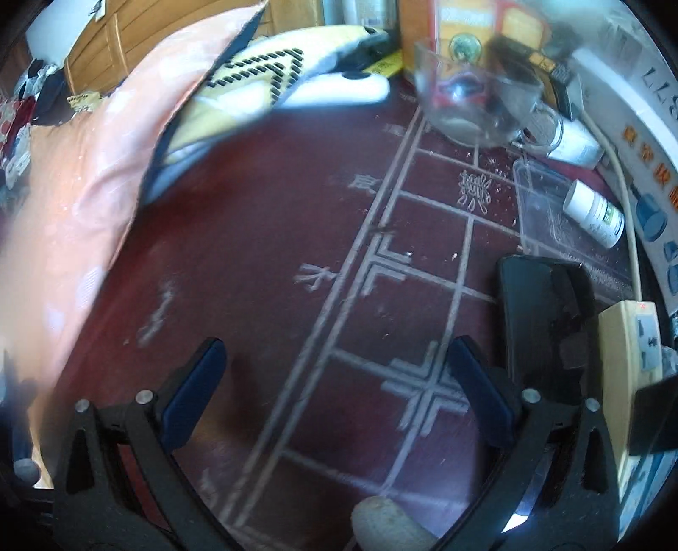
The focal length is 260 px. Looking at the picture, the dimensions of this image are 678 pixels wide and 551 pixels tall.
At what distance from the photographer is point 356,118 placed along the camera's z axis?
0.594 ft

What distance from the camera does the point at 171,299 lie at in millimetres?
127

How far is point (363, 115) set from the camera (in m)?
0.18

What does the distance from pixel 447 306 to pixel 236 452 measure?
0.12 metres

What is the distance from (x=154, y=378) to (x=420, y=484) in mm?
138

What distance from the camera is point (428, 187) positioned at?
14.4cm

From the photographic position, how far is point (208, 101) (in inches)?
5.58

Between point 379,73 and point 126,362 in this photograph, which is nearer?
point 126,362

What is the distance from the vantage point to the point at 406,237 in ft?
0.43

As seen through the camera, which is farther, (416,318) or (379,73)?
(379,73)

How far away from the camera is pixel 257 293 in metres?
0.12

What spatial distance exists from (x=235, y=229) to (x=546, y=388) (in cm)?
17.8

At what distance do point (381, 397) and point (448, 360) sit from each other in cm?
3.2

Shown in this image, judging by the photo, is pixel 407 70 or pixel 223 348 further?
pixel 407 70

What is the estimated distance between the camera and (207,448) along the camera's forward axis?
0.303 ft

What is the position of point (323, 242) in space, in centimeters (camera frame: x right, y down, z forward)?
(-0.5, -1.6, 13.3)

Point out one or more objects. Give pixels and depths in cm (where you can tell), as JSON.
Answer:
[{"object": "glass bowl", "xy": [470, 97]}, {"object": "peach garment", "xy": [84, 177]}, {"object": "dark red counter", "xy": [254, 263], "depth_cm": 13.2}]

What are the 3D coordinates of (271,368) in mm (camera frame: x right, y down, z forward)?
(-27, 42, 108)
